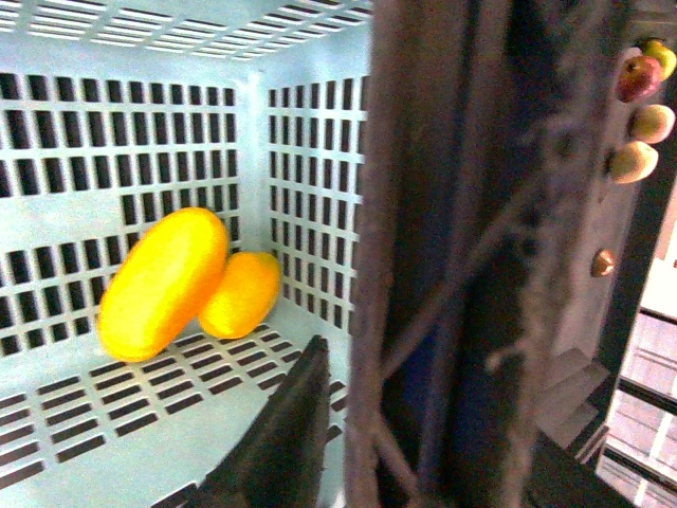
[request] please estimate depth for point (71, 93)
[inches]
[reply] Close to 9.8 inches.
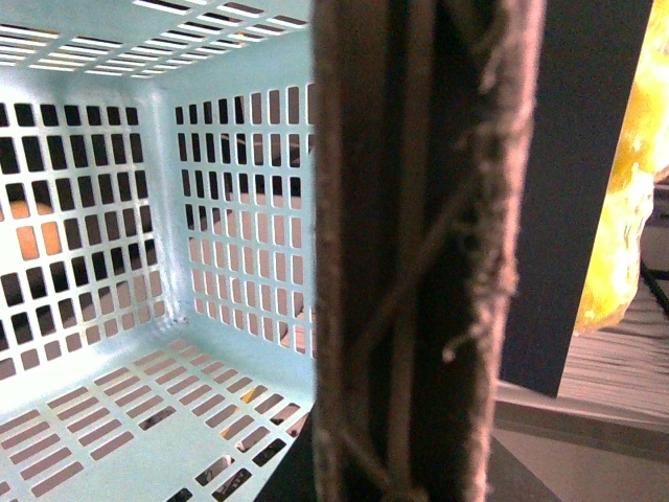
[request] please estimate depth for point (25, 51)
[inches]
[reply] Close to 8.2 inches.
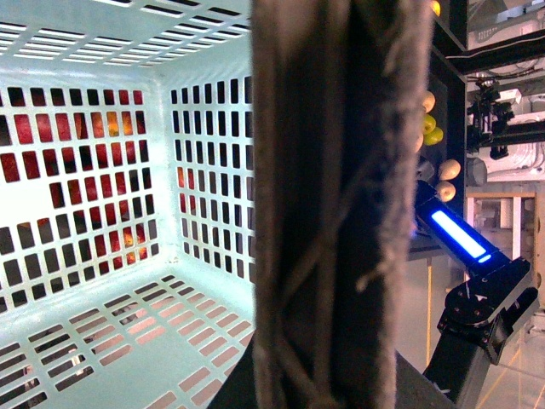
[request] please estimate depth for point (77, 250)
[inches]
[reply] Close to 12.1 inches.
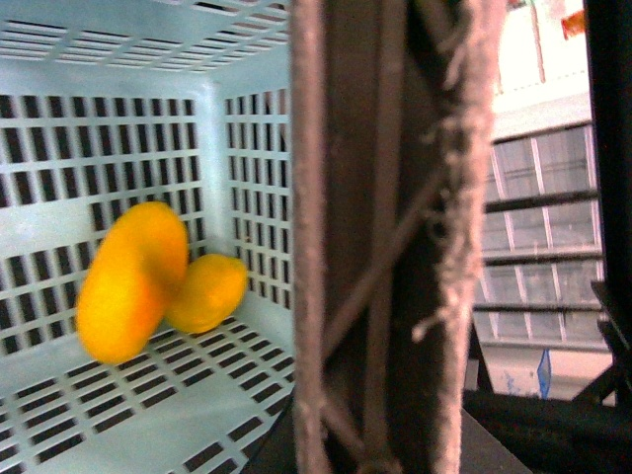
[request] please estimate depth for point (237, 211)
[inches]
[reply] Close to 13.4 inches.
